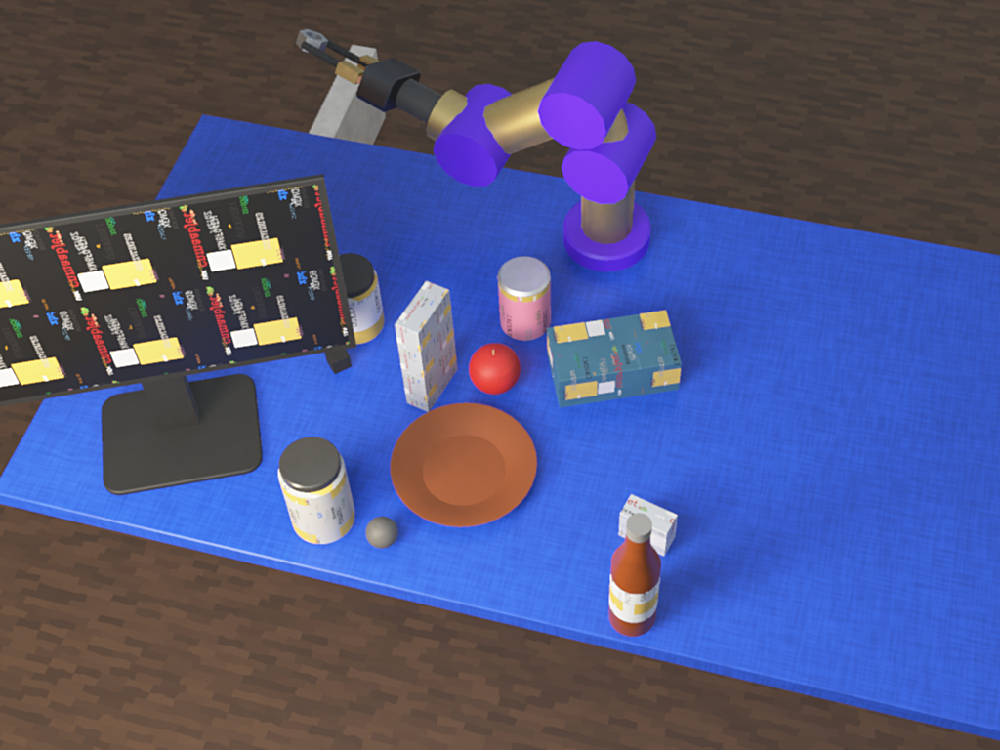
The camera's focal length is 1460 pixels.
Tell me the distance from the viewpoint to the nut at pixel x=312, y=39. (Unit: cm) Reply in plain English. I'd estimate 216 centimetres.
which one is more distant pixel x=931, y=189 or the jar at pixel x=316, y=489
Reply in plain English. Pixel x=931, y=189 sits farther back.
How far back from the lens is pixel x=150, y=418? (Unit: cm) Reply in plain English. 207 centimetres.
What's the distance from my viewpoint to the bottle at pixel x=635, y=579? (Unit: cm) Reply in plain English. Around 174 centimetres.
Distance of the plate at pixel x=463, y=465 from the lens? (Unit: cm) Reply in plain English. Roughly 201 centimetres.
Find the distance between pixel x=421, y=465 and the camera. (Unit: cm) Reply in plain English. Estimated at 201 centimetres.
